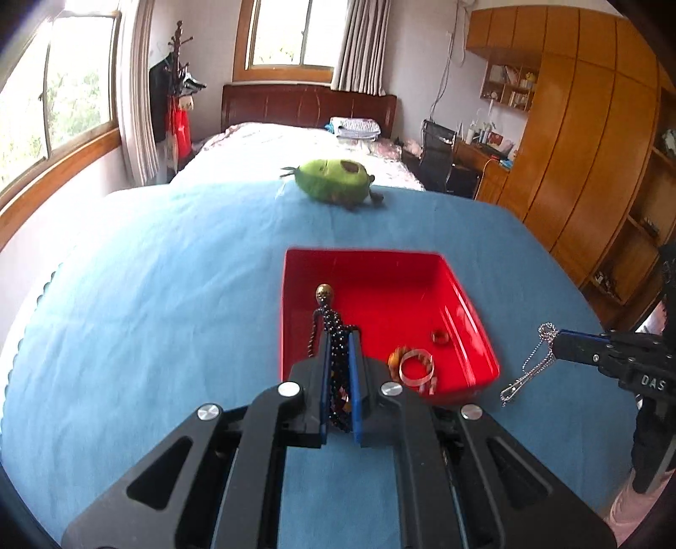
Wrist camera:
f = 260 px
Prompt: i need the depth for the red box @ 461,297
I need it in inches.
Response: 13.7 in

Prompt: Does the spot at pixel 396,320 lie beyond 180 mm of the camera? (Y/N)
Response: Y

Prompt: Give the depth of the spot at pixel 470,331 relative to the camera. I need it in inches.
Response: 12.7 in

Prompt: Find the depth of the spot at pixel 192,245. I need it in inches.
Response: 17.3 in

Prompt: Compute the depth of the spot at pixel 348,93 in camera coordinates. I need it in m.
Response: 2.168 m

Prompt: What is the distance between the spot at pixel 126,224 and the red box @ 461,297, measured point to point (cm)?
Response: 72.7 cm

